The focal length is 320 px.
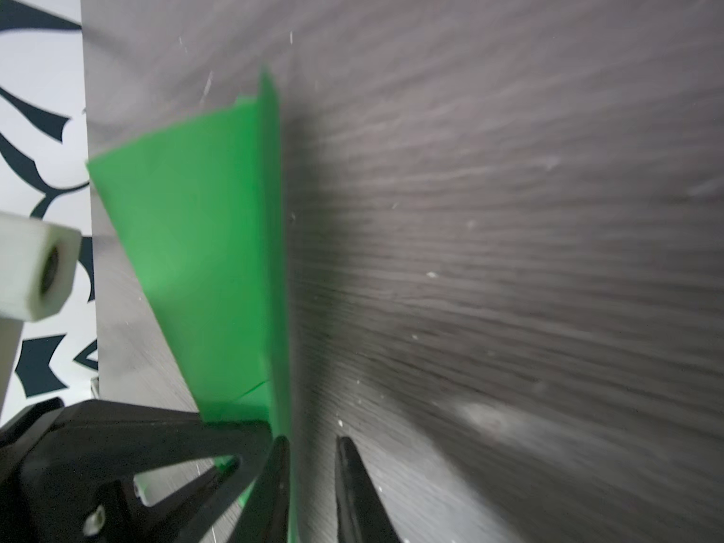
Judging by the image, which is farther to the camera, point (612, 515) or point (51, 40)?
point (51, 40)

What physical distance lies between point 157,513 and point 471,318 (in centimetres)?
14.2

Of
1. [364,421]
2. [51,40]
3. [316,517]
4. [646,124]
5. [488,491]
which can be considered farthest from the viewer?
[51,40]

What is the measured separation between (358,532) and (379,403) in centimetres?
5.4

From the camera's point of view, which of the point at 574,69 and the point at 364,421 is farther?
the point at 364,421

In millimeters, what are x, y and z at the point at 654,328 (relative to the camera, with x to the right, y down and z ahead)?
(56, 10, 72)

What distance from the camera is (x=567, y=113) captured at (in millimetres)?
78

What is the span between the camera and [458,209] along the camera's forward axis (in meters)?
0.09

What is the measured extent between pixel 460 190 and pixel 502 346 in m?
0.04

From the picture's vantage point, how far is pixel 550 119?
0.08m

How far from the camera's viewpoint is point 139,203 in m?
0.10

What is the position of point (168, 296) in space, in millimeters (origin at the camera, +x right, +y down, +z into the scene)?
(-76, 9, 115)

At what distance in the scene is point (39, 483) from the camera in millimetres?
79

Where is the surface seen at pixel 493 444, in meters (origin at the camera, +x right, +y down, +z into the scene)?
(0.034, 0.043, 0.092)

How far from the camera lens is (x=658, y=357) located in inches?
2.83

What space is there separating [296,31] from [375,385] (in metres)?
0.14

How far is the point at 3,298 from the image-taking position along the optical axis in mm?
78

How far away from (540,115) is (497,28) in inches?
0.95

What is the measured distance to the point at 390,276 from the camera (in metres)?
0.11

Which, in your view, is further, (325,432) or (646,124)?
(325,432)

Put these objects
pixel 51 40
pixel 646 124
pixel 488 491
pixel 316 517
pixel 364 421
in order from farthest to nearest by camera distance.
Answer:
pixel 51 40, pixel 316 517, pixel 364 421, pixel 488 491, pixel 646 124

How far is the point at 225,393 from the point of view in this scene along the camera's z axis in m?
0.12

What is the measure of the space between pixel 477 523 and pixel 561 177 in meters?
0.09
